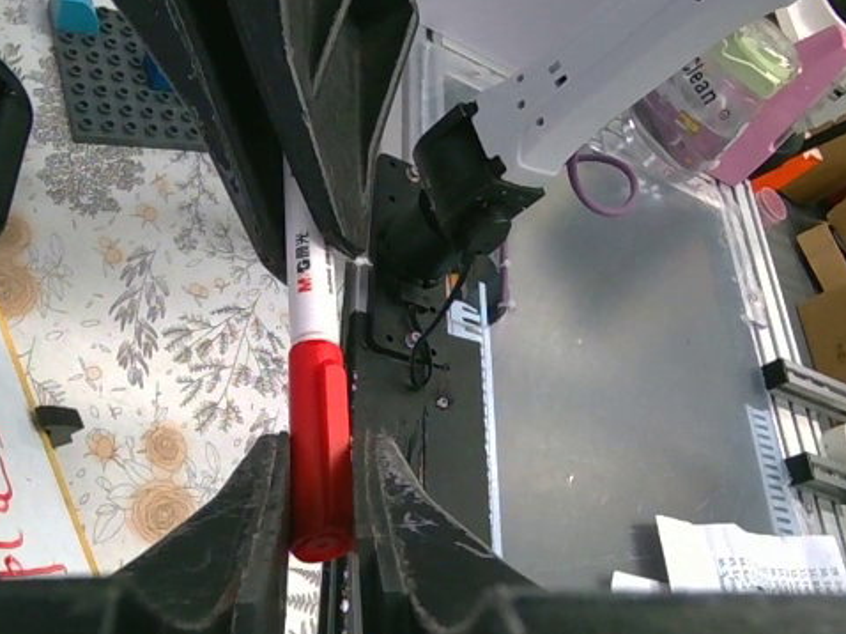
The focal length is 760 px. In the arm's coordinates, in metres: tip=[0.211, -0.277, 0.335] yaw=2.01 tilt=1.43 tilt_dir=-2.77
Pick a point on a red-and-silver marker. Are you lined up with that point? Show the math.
Red-and-silver marker: at (319, 379)
Spot straight below the gripper: (330, 452)
Gap right in the image ≈ -0.006 m
Gap up in the image ≈ 0.011 m
Image right, in the arm's axes = (cos(yaw), sin(yaw)) = (cos(2.01), sin(2.01)) = (-0.425, 0.905)
Image up, in the arm's axes = (-sin(yaw), cos(yaw)) = (-0.905, -0.425)
Move = gap right × image right + gap up × image up = -0.006 × (-0.425, 0.905) + 0.011 × (-0.905, -0.425) = (-0.007, -0.010) m
Goal = tip + move = (0.211, -0.277) + (-0.007, -0.010) = (0.204, -0.287) m
Distance to move = √((-0.007)² + (-0.010)²) = 0.012 m
Lined up (within 0.02 m)? 0.012 < 0.02, so yes
